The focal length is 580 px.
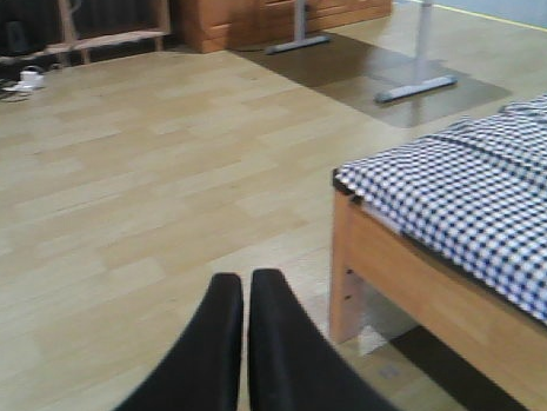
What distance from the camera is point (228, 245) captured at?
5.735ft

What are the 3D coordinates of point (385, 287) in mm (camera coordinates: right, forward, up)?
(224, 1195, -164)

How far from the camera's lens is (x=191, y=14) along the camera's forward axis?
3.437 meters

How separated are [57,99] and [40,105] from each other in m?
0.093

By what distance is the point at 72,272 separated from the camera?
1.640 metres

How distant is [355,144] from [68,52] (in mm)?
1843

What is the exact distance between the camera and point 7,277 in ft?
5.332

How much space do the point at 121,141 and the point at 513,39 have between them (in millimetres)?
2596

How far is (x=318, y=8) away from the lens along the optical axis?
12.600 feet

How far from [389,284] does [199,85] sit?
2.059m

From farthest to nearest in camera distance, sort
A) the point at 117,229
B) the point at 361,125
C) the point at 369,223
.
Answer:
the point at 361,125
the point at 117,229
the point at 369,223

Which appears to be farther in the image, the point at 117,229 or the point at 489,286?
the point at 117,229

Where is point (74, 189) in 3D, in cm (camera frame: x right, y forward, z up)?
(-70.9, 205.1, 5.8)

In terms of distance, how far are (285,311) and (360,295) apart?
1.294 metres

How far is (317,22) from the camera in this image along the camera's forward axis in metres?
3.893

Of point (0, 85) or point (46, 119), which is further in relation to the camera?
point (0, 85)

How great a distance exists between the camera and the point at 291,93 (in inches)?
112.61

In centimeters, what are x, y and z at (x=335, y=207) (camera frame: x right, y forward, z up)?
(13.2, 124.0, -0.5)

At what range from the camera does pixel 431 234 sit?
100.8cm

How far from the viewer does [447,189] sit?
3.456 feet

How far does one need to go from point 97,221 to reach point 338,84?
5.206ft

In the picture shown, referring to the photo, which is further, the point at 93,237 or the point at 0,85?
the point at 0,85

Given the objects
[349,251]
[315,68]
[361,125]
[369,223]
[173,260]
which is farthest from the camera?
[315,68]
